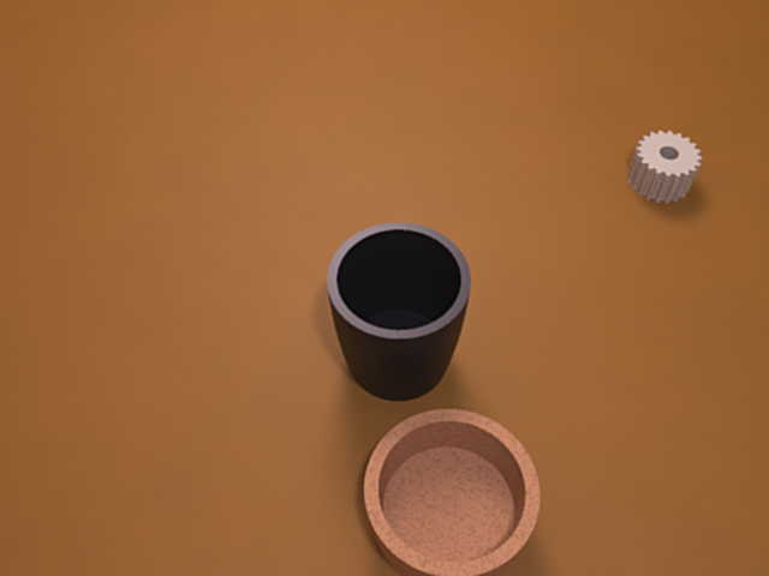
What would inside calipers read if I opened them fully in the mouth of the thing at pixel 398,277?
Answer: 4 cm
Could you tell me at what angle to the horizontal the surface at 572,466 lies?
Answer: 0°
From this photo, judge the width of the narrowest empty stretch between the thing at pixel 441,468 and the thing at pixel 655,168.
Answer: 15 cm
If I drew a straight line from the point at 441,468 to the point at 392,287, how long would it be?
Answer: 7 cm
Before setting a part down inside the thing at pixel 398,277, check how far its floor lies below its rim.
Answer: 5 cm
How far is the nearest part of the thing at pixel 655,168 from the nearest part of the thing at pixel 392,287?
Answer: 12 cm
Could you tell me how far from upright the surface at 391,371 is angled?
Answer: 5°
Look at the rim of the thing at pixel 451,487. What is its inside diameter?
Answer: 5 cm
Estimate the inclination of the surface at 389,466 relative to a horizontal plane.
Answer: 84°
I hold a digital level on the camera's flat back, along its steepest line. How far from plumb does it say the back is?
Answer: 55°
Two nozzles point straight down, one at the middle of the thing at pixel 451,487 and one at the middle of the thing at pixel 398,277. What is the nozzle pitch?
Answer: 7 cm
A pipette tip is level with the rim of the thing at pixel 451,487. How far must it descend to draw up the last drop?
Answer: 2 cm
